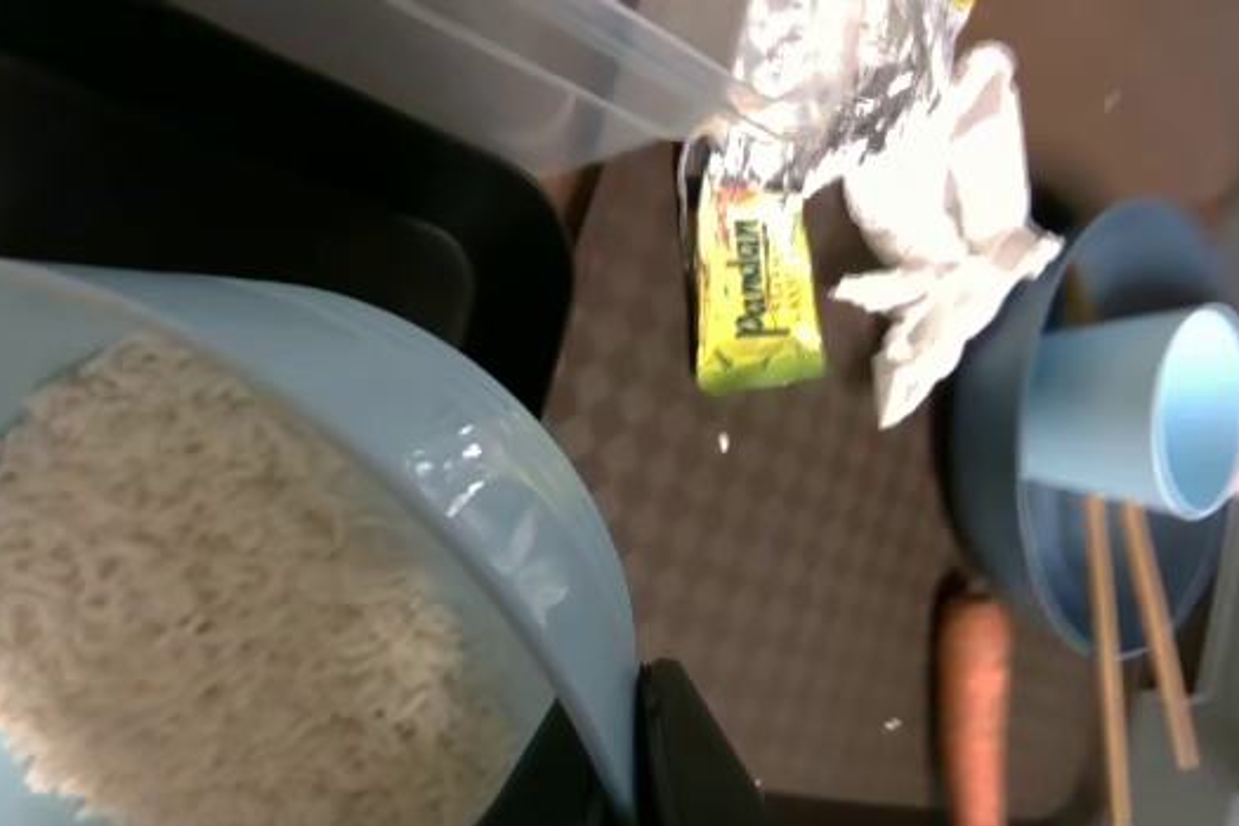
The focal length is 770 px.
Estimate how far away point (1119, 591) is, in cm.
35.8
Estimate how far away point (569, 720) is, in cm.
7.4
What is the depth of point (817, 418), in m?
0.292
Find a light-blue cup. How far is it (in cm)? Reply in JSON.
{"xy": [1136, 414], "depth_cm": 26.3}
